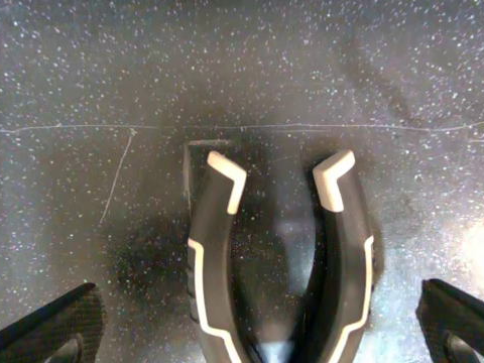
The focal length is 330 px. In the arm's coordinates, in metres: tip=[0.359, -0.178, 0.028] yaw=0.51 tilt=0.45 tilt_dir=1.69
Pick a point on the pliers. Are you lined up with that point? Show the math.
Pliers: at (336, 332)
Where the gripper would land: (250, 286)
Offset right in the image: about 0.024 m
Offset up in the image: about -0.009 m
Image right, in the arm's axes = (cos(yaw), sin(yaw)) = (cos(0.51), sin(0.51)) = (0.873, 0.488)
Image up, in the arm's axes = (-sin(yaw), cos(yaw)) = (-0.488, 0.873)
Move = offset right * image right + offset up * image up = 0.024 * (0.873, 0.488) + (-0.009) * (-0.488, 0.873) = (0.025, 0.004) m
Goal = tip + move = (0.359, -0.178) + (0.025, 0.004) = (0.384, -0.174) m
Distance to move = sqrt(0.025^2 + 0.004^2) = 0.025 m
Lined up (within 0.02 m)? 0.025 >= 0.02, so no
